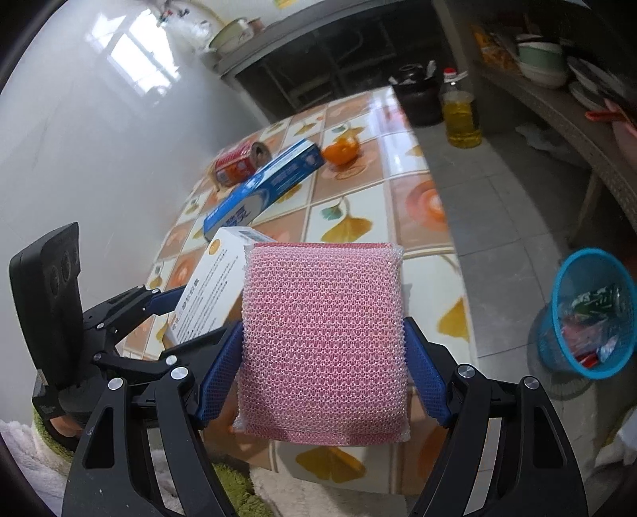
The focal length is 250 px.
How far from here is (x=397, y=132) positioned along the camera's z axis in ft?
0.935

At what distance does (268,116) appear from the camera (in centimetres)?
113.3

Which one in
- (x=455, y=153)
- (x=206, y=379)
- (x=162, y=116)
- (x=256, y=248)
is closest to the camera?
(x=206, y=379)

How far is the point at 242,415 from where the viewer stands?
0.322 feet

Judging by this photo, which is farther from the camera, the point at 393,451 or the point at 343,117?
the point at 343,117

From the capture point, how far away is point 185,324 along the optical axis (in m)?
0.160

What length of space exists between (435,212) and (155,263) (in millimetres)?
532

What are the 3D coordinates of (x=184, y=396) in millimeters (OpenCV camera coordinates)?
(-45, 44, 61)

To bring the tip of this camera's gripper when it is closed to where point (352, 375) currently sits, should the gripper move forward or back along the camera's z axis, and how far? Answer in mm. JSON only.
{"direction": "back", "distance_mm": 33}

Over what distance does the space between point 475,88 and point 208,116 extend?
106.6 centimetres

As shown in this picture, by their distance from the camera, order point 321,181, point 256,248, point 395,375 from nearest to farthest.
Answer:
point 395,375
point 256,248
point 321,181

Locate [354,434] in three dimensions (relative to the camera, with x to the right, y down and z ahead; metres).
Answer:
(0.014, 0.080, 0.093)

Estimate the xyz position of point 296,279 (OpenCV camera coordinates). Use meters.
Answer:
(-0.013, 0.008, 0.115)

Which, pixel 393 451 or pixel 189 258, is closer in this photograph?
pixel 393 451

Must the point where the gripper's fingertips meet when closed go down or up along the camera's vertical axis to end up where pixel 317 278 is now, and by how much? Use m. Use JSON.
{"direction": "up", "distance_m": 0.029}

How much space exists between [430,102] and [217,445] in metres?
1.322

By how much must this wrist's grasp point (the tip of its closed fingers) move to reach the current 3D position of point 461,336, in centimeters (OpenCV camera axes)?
(8.6, 1.1, 0.4)

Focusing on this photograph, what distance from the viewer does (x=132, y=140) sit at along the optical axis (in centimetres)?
46.8

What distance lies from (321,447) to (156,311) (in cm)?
16.9

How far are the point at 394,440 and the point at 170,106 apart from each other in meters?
0.988

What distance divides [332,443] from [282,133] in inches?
21.40

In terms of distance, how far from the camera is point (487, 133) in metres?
0.782

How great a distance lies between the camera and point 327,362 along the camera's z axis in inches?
3.90

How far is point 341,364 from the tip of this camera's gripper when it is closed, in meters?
0.032

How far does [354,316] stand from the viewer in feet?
0.348

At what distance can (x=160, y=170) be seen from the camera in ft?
1.845

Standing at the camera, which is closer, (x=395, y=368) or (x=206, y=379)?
(x=206, y=379)
